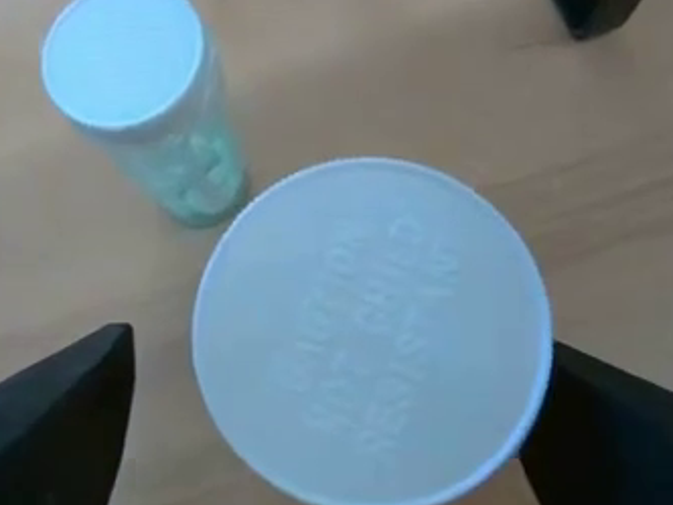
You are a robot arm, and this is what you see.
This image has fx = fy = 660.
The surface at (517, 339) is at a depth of ninety-four millimetres.
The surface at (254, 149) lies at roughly one hundred seventy millimetres from the camera.
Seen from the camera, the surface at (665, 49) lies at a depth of one hundred seventy-three millimetres.
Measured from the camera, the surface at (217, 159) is one hundred thirty-two millimetres away.
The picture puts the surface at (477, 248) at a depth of ninety-seven millimetres.
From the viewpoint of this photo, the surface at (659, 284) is one hundred fifty-nine millimetres away.
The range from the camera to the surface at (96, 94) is one hundred one millimetres.
